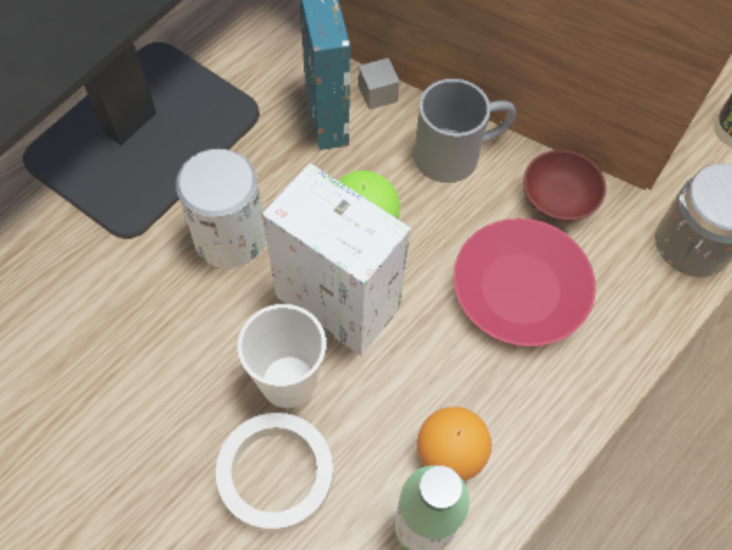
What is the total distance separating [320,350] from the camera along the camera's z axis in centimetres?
73.3

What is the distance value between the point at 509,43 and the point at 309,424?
419mm

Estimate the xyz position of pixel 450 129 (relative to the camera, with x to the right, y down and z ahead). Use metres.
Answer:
(0.093, -0.161, 0.934)

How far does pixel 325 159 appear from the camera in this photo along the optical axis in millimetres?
919

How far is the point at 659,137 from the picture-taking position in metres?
0.836

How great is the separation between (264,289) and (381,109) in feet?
0.838

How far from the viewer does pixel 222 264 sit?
0.843 meters

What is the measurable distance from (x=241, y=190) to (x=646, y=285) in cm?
41.9

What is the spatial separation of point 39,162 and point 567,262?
56.3 centimetres

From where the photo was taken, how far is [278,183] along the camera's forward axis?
0.903m

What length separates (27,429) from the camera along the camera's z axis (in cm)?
77.6

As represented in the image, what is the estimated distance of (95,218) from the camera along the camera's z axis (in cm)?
86.8

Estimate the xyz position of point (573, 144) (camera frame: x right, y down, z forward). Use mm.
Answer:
(223, -140, 908)

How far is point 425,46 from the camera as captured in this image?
90.1 cm

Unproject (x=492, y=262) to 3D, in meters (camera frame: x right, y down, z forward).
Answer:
(0.129, -0.013, 0.860)

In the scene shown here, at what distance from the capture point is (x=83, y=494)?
2.460 ft
